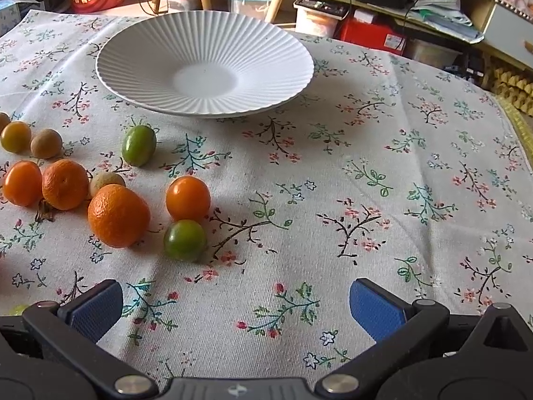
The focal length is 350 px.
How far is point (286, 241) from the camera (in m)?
0.231
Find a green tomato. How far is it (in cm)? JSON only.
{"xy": [185, 240], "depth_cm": 21.1}
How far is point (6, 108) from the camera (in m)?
0.309
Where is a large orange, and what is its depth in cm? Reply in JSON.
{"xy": [116, 212], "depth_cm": 20.0}
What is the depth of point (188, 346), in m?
0.184
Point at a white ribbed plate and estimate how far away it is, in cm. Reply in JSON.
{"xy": [182, 63], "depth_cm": 35.2}
